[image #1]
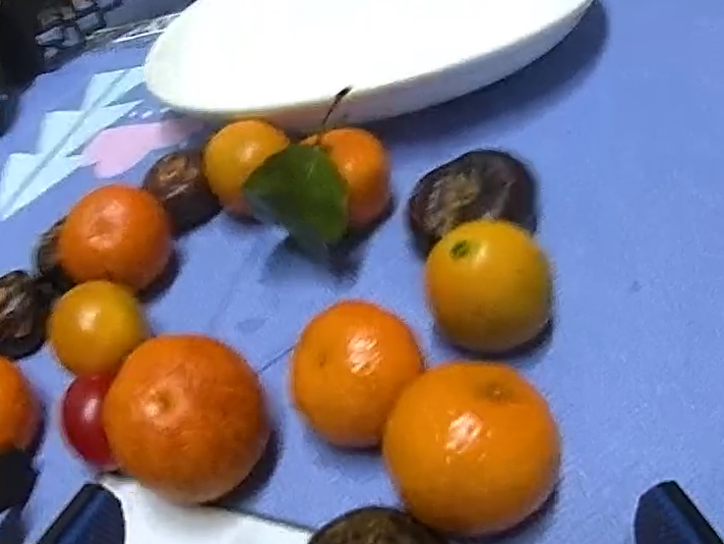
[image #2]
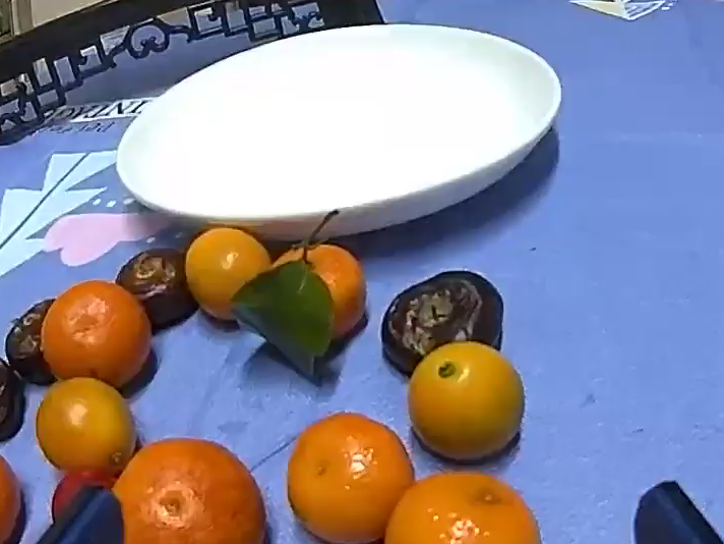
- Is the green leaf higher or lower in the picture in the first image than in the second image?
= higher
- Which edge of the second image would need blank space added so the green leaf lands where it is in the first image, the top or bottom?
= bottom
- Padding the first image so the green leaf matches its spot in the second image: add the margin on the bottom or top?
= top
